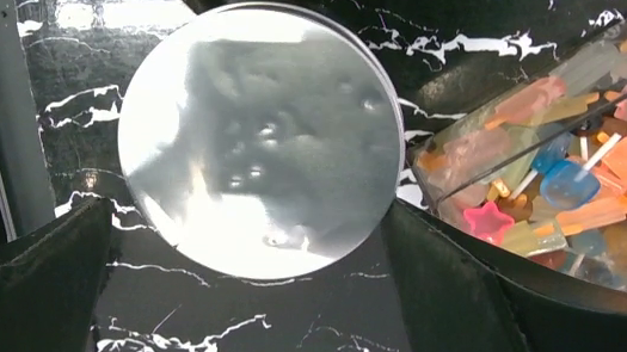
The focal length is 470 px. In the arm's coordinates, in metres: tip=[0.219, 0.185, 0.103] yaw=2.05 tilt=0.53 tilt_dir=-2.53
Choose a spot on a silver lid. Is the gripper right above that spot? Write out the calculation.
Silver lid: pixel (260, 124)
Going straight down, the gripper lands at: (245, 208)
Error right in the image ≈ 0.005 m
Error up in the image ≈ 0.029 m
Image right, in the arm's axes = (cos(yaw), sin(yaw)) = (cos(2.05), sin(2.05)) = (-0.461, 0.887)
Image up, in the arm's axes = (-sin(yaw), cos(yaw)) = (-0.887, -0.461)
Move = error right × image right + error up × image up = 0.005 × (-0.461, 0.887) + 0.029 × (-0.887, -0.461) = (-0.028, -0.009) m
Goal = tip + move = (0.219, 0.185) + (-0.028, -0.009) = (0.191, 0.176) m
Length of the move = √((-0.028)² + (-0.009)²) = 0.029 m
Lined up (within 0.02 m)? 0.029 ≥ 0.02, so no
